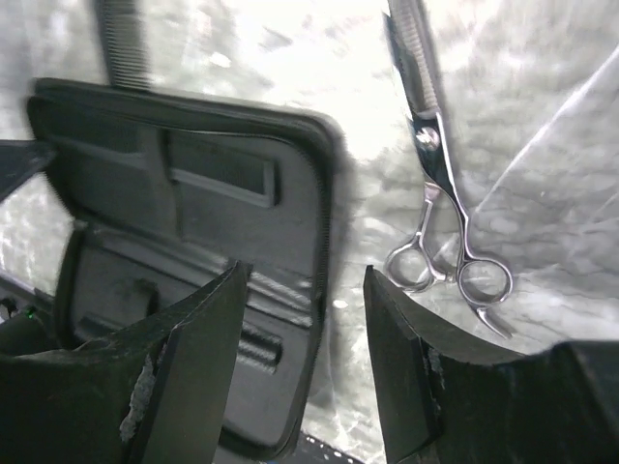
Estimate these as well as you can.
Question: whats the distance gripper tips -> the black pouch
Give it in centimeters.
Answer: 11.4 cm

